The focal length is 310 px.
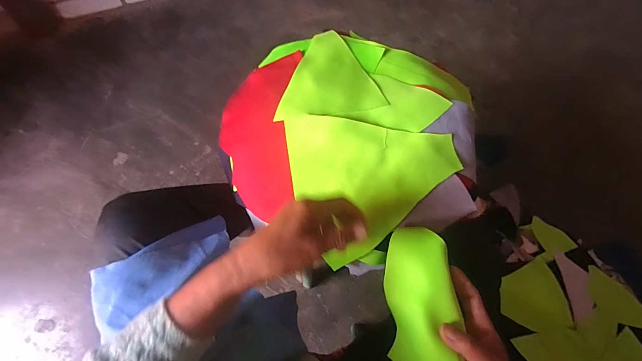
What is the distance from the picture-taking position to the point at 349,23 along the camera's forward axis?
1.048m

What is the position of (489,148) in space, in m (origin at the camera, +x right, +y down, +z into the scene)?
(0.490, -0.094, 0.917)

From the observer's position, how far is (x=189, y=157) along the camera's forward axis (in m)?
0.882

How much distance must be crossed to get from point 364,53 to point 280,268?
324 millimetres

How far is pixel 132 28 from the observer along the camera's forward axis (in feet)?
3.303

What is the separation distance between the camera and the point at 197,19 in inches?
40.47

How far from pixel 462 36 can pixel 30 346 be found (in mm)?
1440

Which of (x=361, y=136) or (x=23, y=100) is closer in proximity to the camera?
(x=361, y=136)

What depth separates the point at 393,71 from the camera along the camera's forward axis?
434mm

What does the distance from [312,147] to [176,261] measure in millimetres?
227

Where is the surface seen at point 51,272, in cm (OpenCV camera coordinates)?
(-66.6, 22.8, 77.5)

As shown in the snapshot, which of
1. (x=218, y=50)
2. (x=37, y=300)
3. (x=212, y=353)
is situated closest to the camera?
(x=212, y=353)

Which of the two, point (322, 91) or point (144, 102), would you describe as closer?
point (322, 91)

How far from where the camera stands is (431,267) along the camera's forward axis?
333 mm

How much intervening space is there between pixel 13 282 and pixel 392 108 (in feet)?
3.284

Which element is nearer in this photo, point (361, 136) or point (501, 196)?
point (361, 136)

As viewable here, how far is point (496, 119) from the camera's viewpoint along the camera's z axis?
0.903 metres

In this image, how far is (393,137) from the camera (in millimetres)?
396

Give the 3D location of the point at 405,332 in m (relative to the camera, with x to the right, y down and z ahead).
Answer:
(0.097, 0.174, 0.359)

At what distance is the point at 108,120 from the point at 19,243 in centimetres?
38.3

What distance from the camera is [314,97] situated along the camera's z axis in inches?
16.58

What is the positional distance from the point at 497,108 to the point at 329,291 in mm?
696

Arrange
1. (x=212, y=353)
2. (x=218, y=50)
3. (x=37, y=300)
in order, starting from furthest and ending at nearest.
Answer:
1. (x=218, y=50)
2. (x=37, y=300)
3. (x=212, y=353)
